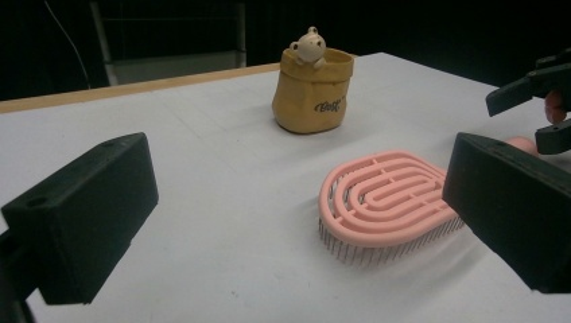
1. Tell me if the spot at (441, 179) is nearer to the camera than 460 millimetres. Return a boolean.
true
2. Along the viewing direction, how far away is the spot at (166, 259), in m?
0.177
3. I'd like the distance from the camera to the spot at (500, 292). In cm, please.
17.5
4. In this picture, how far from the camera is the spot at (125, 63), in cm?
152.2
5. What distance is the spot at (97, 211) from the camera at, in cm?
6.2
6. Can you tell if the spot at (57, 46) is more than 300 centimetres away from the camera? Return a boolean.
false
